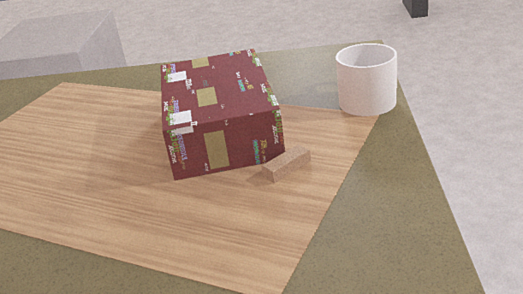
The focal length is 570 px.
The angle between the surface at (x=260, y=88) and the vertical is 90°.
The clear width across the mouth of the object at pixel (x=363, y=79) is 7.5 centimetres.
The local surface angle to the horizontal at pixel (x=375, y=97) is 89°.
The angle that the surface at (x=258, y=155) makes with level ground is 90°.
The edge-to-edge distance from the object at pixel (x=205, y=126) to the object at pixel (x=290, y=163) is 0.7 centimetres.
